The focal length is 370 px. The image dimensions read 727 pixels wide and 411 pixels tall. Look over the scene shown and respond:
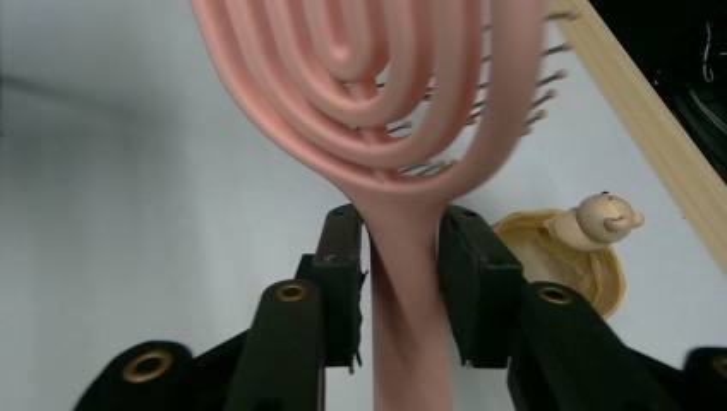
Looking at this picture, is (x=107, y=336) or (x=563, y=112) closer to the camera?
(x=107, y=336)

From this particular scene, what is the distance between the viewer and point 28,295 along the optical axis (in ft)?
0.743

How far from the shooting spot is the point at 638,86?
0.381 metres

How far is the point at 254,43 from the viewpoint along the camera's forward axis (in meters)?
0.072

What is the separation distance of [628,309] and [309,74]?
30.8 centimetres

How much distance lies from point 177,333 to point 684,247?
0.388m

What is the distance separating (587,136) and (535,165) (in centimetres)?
6.7

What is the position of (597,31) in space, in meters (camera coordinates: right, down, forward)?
(0.259, -0.192, 0.408)

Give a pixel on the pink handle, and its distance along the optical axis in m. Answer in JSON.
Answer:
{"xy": [408, 341], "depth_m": 0.084}

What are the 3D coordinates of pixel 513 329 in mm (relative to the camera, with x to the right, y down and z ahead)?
(28, 23, 68)

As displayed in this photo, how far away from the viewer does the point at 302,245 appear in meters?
0.262

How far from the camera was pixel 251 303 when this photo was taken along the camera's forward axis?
0.242 m

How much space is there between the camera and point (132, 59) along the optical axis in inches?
12.04

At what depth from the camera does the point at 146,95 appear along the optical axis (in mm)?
294

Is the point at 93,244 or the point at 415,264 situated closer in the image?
the point at 415,264

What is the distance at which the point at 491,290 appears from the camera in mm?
67

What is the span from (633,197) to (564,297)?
1.044 ft
